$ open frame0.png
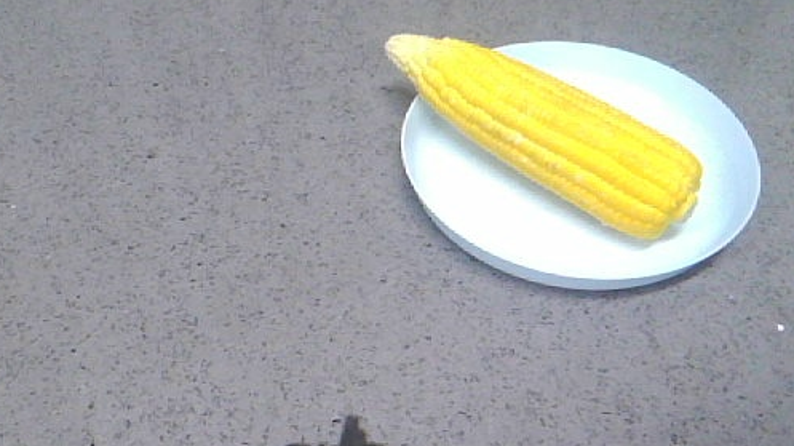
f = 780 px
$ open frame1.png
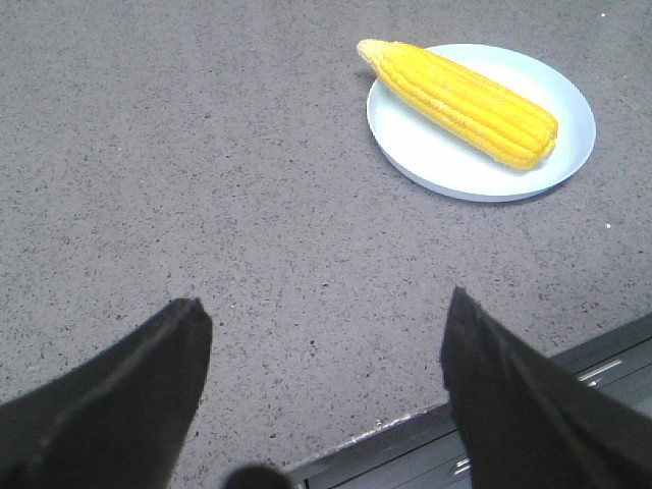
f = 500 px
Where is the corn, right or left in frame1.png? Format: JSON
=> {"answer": "right"}
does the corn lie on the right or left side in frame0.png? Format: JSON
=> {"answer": "right"}
